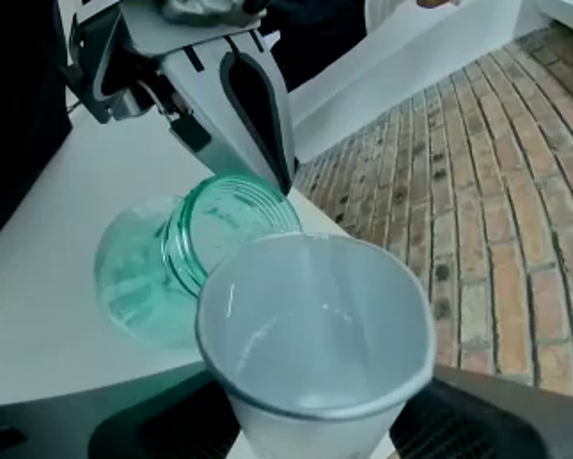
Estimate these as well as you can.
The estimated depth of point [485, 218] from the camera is 44.9 cm.
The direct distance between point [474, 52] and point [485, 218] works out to 80.4 cm.
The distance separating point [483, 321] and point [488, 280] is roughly 7.5 cm.
